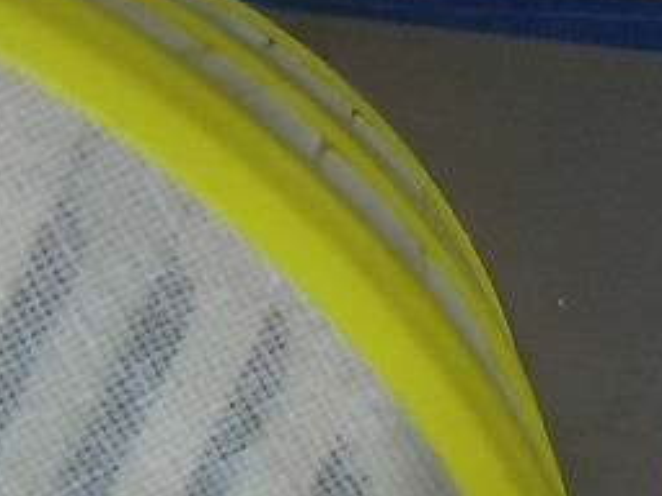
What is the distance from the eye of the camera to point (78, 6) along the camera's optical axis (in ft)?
0.39

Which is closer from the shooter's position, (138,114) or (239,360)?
(138,114)

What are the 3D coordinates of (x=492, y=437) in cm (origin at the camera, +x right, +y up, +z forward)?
(1.6, -1.9, 12.0)

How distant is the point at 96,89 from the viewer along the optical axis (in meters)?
0.12

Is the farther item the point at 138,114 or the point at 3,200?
the point at 3,200

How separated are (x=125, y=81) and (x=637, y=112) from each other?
0.434ft

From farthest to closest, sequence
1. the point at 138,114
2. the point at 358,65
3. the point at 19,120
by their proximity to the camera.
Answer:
1. the point at 358,65
2. the point at 19,120
3. the point at 138,114

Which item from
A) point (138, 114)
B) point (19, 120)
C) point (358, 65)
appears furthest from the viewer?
point (358, 65)

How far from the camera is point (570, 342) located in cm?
23.3

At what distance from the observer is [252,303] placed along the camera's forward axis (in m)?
0.14

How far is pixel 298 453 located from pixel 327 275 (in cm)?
3.8

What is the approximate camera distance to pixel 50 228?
144 mm

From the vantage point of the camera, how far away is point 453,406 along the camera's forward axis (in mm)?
119

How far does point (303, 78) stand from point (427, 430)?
0.270ft

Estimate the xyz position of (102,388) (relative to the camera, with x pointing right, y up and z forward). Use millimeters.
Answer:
(-27, -17, 149)

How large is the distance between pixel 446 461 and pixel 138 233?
4.7 cm

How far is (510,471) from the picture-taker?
121 millimetres

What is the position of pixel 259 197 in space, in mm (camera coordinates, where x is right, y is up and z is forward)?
(-7, 5, 117)

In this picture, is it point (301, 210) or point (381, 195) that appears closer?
point (301, 210)

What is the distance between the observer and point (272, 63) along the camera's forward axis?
164mm

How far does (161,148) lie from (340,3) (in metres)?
0.11

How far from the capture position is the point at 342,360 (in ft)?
0.47

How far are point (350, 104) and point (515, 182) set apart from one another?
38 millimetres
